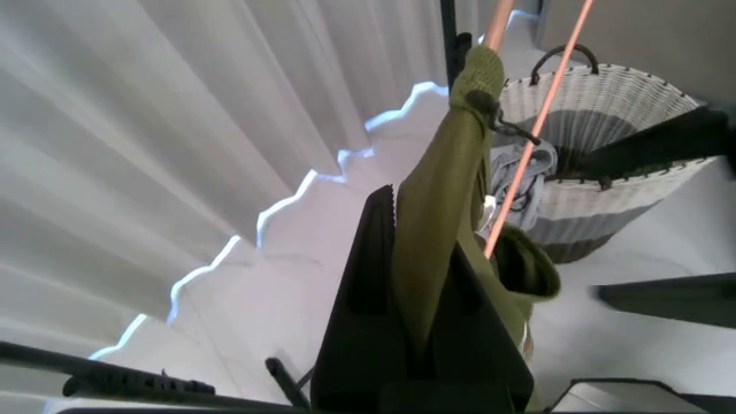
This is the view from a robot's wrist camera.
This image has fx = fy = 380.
1. what depth is the spot at (616, 238) at
In inches, please. No need to be exact. Digits only.
43
2. Give the depth of the spot at (674, 91) relative to the camera. In inches, please. No need to be exact. Digits only.
30
3. What's the camera depth reading for the spot at (523, 40) (inches)? No need to be exact. Digits only.
66
4. Okay, how far behind the spot at (608, 93) does the spot at (213, 370) sit (inches)? No need to be exact. Digits only.
13
5. Please estimate how far the spot at (727, 66) lies from the spot at (213, 370). In inches, please. No need to be exact. Digits only.
76
6. Let me know the depth of the spot at (165, 342). In inches, please. No need to be exact. Digits only.
52
7. The spot at (608, 93) to the spot at (616, 238), how far (inches)? No need to be exact. Digits only.
18
8. depth of the spot at (727, 66)
In inches, please. No need to be exact. Digits only.
46
